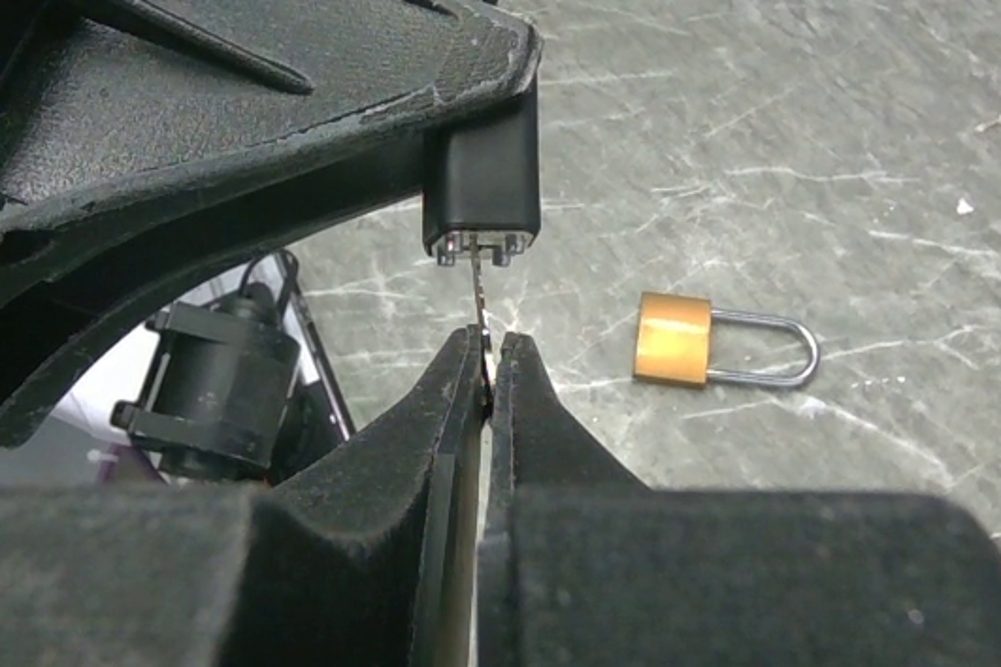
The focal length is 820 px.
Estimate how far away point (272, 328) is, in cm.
41.7
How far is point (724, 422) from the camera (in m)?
0.51
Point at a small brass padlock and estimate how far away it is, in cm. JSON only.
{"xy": [677, 317], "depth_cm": 51.9}
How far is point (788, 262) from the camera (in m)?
0.55
